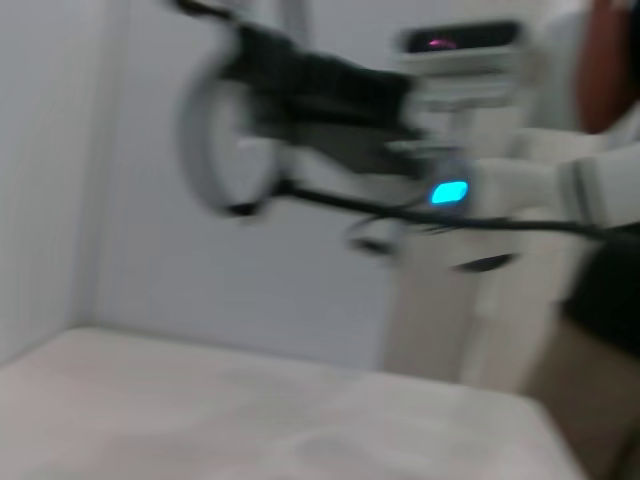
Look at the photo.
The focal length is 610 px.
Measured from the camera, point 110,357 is 708 mm away.
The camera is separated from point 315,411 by 636 mm.
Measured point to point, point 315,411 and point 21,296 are 338 mm apart.
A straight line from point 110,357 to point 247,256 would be 195 mm long.
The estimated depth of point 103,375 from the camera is 660 mm.
